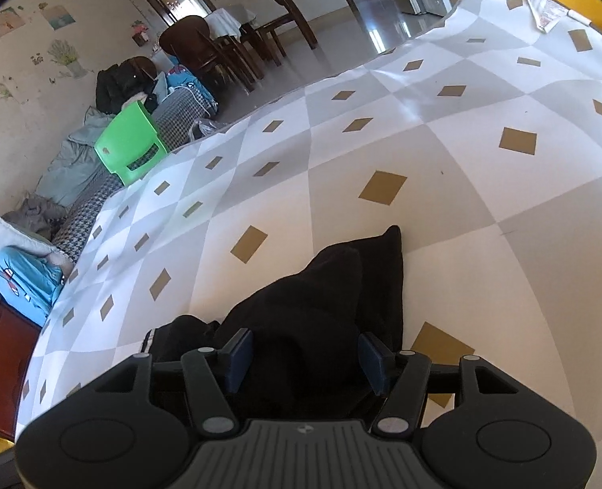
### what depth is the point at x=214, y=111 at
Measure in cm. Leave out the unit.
184.7

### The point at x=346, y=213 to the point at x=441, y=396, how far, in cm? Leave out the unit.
19.9

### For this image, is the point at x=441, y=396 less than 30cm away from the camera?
yes

